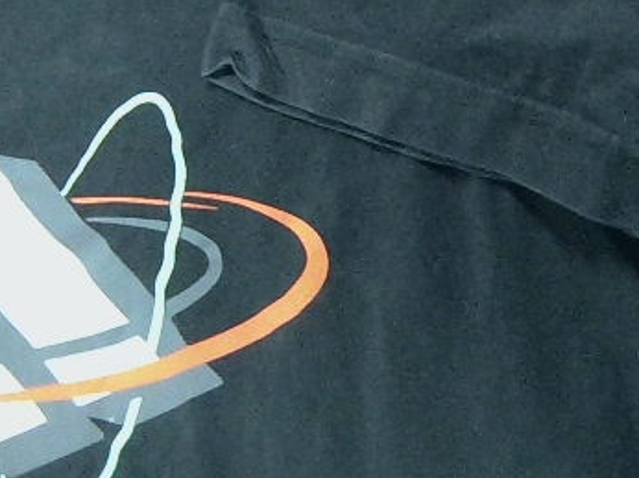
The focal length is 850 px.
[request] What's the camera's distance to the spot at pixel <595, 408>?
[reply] 23.1 cm.
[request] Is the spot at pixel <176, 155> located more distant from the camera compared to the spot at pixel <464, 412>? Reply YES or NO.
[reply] YES.
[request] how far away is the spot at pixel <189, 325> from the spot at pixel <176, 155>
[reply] I'd say 5.8 cm.
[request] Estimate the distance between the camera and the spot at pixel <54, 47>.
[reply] The spot at pixel <54, 47> sits about 32.3 cm away.
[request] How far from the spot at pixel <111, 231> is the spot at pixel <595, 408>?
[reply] Around 17.4 cm.
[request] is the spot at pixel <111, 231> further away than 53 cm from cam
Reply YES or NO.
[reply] NO.
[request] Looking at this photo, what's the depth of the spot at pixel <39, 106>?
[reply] Maybe 32.4 cm.
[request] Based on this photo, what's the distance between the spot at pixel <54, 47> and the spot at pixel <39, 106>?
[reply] About 2.2 cm.
